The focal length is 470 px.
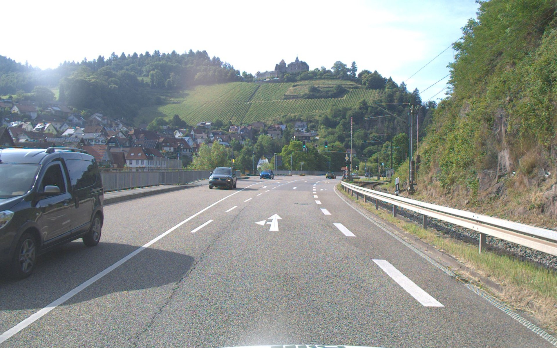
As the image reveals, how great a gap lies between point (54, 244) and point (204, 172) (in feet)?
151

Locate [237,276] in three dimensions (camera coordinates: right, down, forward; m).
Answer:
(-0.67, 1.49, 6.93)

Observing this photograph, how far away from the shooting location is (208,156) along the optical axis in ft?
216

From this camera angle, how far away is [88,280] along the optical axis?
257 inches

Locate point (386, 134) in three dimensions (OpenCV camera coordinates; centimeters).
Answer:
(1550, -527, 7000)

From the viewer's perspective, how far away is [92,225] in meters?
8.88

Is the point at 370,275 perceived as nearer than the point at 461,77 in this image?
Yes

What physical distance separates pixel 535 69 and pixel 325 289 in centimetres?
1891

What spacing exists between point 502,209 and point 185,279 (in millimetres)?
18508

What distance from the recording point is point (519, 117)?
71.8 ft

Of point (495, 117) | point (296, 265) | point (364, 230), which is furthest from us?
point (495, 117)

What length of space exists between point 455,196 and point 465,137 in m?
3.53

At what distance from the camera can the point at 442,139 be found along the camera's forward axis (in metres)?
34.3

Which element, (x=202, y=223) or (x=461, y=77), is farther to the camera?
(x=461, y=77)

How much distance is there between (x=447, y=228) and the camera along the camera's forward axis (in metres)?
14.2

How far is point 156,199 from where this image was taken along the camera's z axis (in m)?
23.4

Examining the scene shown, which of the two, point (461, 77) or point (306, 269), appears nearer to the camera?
point (306, 269)

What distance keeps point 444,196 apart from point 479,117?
732 cm

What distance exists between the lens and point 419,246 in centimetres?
1024

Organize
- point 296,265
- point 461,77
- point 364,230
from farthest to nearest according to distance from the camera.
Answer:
point 461,77
point 364,230
point 296,265

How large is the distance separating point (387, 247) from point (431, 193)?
983 inches

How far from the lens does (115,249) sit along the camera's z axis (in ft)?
29.7

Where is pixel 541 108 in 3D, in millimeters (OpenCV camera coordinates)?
(10988, -2528, 19890)
